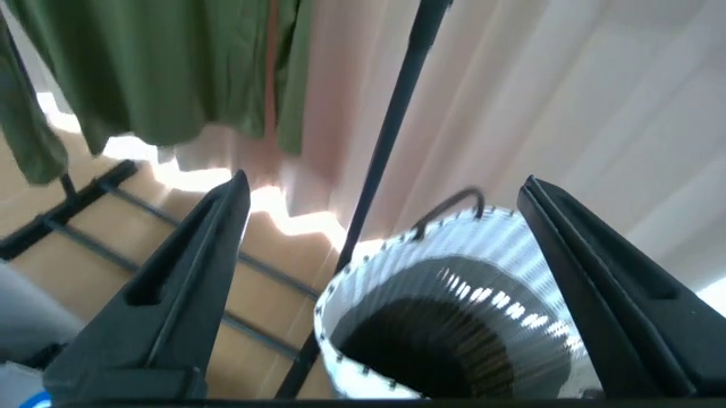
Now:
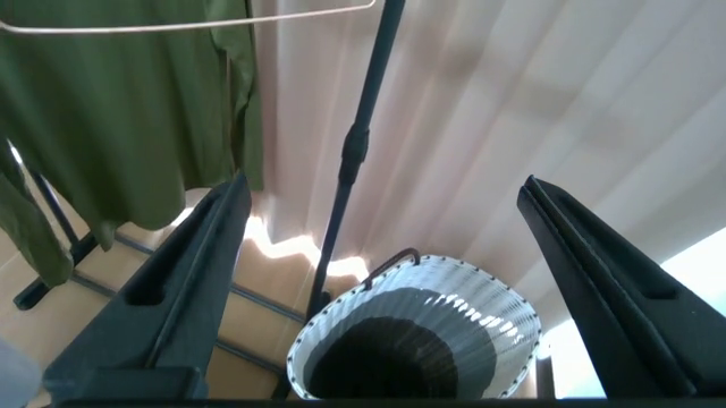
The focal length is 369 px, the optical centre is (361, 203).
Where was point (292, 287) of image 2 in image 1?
[310, 266]
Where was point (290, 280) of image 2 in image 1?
[309, 259]
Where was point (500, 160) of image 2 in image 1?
[588, 93]
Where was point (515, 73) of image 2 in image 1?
out of view
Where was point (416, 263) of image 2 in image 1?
[478, 215]
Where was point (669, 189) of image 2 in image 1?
out of view
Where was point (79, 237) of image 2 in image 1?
[76, 189]
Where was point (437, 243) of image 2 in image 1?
hidden
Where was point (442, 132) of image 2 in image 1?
[519, 52]
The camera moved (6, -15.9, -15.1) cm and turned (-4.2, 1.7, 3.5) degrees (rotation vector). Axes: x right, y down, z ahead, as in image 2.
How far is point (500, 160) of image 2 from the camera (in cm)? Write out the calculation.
In image 1: (588, 93)
Lens distortion: small
Without the rotation = (588, 93) rotated by (4.2, -1.7, -3.5) degrees = (571, 51)
Disparity in y = 51 - 160 = -109 px
Pixels from centre = 51 - 203 = -152 px
Depth = (focal length · move down - pixels from centre · move ahead) / disparity = (369 · (-15.9) - (-152) · (-15.1)) / (-109) = (-5867.1 - 2295.2) / (-109) = -8162.3 / (-109) = 74.9 cm
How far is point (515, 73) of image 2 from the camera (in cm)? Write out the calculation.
In image 1: out of view, so can't triangulate
Depth ≈ 60.5 cm
